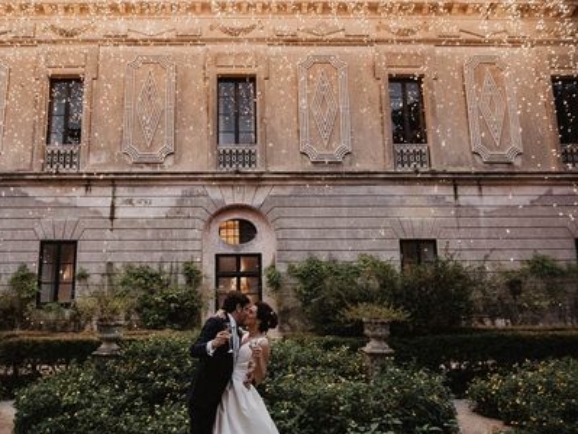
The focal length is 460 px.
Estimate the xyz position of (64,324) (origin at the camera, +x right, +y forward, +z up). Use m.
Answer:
(-6.23, 11.96, -2.97)

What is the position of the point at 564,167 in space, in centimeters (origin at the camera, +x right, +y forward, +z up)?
(835, 1498, 149)

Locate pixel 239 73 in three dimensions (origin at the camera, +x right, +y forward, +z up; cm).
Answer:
(-159, 1442, 452)

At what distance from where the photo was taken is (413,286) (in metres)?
10.8

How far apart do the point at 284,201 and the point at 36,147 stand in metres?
7.76

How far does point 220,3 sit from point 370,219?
8225 millimetres

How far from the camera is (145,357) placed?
22.6ft

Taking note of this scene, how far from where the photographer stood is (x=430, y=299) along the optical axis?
10728 mm

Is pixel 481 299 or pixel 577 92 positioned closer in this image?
pixel 481 299

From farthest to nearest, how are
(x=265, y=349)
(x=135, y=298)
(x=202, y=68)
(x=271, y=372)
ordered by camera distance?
(x=202, y=68) → (x=135, y=298) → (x=271, y=372) → (x=265, y=349)

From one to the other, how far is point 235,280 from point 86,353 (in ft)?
18.2

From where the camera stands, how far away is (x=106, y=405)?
5.27 meters

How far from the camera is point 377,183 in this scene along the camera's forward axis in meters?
14.2

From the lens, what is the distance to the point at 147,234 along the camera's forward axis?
13.0m

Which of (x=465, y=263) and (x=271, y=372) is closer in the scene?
(x=271, y=372)

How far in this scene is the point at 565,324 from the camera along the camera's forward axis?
13.4 meters

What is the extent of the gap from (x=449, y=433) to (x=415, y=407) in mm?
494

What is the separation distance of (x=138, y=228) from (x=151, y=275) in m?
1.52

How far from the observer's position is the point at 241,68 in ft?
47.3

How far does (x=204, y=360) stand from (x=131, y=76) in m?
12.2

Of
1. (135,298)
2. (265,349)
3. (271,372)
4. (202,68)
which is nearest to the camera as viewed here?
(265,349)

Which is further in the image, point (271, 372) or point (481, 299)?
point (481, 299)

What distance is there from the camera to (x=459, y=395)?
8648 mm
